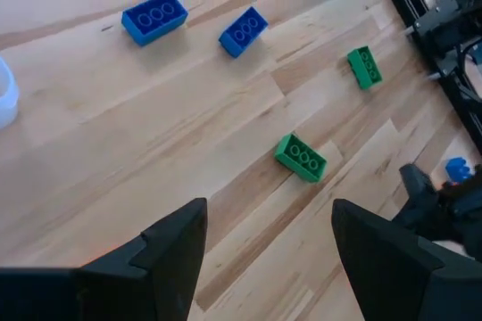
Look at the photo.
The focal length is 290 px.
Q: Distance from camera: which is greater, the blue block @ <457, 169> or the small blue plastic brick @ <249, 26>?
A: the blue block
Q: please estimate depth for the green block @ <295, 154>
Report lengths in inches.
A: 14.4 inches
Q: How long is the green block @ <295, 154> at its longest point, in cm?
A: 7.1 centimetres
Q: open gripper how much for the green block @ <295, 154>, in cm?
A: 3.8 centimetres
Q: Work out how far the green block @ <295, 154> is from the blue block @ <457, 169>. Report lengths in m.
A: 0.380 metres
